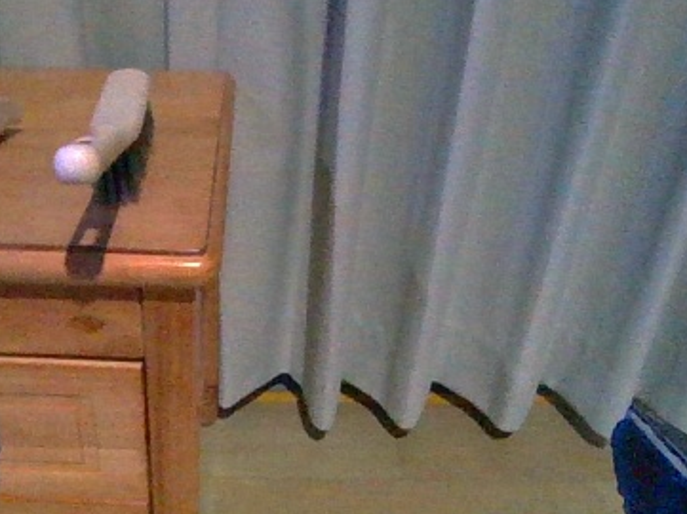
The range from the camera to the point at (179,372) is 53 cm.
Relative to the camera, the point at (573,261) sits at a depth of 103 cm.
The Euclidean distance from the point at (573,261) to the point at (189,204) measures 65 cm.
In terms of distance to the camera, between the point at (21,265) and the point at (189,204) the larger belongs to the point at (189,204).
